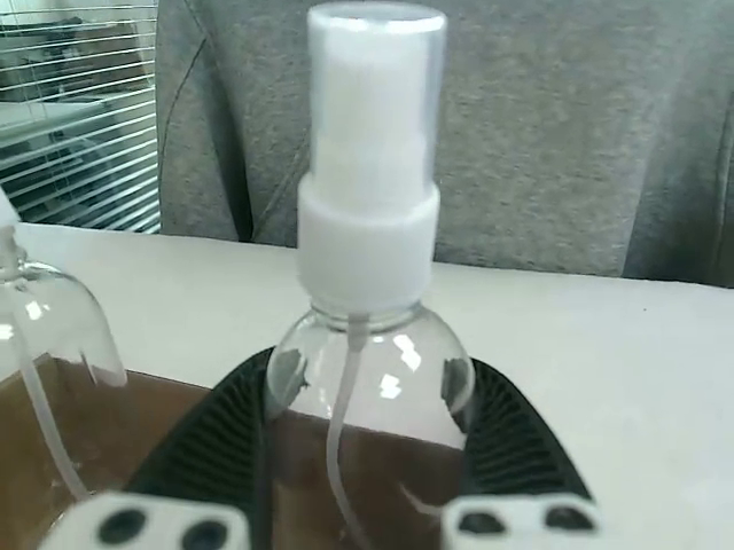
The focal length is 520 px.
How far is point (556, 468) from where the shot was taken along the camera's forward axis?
0.086 metres

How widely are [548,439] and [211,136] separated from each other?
36.1cm

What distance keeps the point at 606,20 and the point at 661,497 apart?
0.727 feet

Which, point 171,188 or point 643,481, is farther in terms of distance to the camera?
point 171,188

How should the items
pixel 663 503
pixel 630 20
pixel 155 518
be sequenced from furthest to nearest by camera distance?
pixel 630 20
pixel 663 503
pixel 155 518

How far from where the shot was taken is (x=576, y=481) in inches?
3.27

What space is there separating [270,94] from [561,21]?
184 millimetres

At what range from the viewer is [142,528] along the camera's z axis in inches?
2.79

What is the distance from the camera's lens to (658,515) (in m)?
0.158

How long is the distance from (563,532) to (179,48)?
15.11 inches

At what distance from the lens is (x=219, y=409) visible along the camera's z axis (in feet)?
0.335

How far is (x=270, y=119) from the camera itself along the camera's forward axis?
1.165 feet

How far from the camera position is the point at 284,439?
4.11 inches

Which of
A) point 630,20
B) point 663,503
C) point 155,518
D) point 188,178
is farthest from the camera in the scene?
point 188,178

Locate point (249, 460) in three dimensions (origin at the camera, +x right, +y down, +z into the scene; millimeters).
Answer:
(-22, 33, 93)

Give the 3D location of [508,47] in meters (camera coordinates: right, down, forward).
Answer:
(0.070, -0.120, 0.273)

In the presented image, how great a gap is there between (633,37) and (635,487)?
21.6 cm

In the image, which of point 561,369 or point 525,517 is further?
point 561,369

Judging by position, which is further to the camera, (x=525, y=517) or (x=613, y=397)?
(x=613, y=397)

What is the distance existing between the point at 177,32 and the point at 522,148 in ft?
0.811

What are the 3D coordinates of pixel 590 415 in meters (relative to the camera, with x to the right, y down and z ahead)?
(0.080, 0.052, 0.193)

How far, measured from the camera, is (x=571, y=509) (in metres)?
0.076

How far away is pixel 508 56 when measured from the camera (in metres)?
0.274
